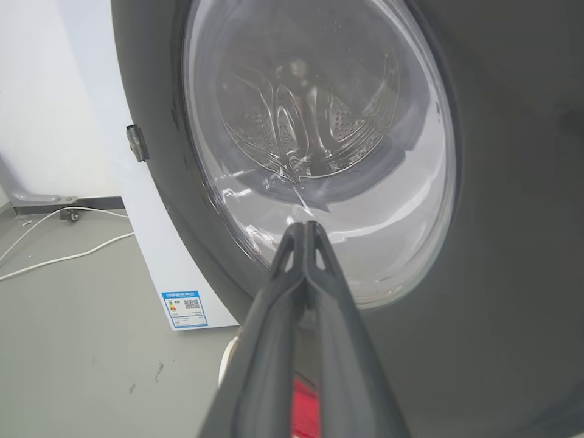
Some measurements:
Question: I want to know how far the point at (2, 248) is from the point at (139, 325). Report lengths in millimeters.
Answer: about 642 mm

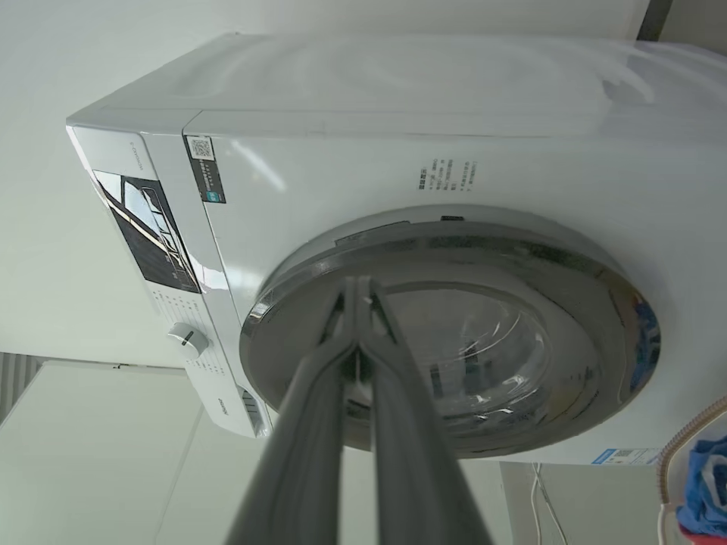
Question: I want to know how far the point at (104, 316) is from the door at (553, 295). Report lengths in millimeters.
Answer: about 1605 mm

